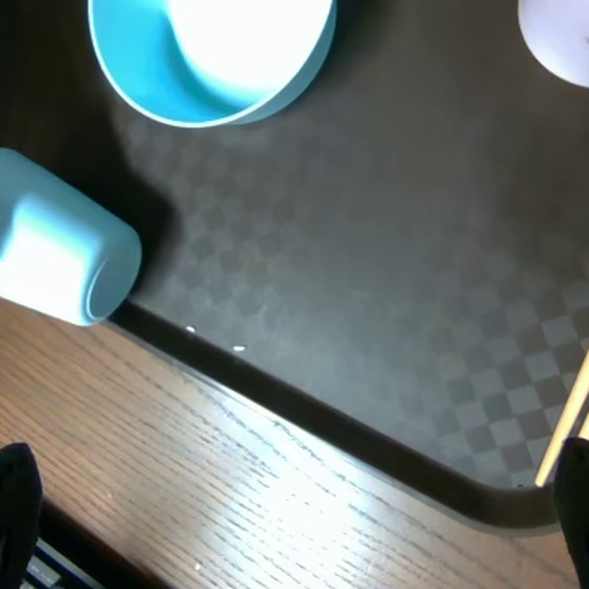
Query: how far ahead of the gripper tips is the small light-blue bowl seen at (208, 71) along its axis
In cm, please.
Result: Roughly 22.9 centimeters
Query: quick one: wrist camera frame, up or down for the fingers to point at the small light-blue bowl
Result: Up
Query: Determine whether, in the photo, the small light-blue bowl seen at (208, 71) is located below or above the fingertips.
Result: Above
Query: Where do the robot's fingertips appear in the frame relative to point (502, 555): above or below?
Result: Above
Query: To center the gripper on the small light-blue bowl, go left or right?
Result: Left
